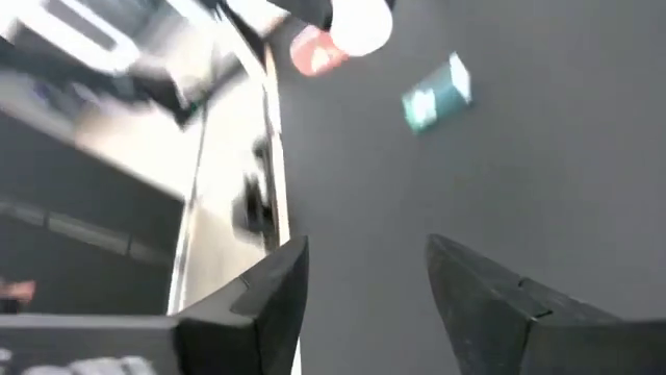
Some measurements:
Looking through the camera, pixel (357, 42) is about 0.155m away.
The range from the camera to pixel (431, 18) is 0.390m.
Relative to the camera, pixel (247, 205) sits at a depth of 0.381m.
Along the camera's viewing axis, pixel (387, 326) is 0.263m out.
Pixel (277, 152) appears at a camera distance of 0.476m.
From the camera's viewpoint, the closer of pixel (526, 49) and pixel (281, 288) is pixel (281, 288).
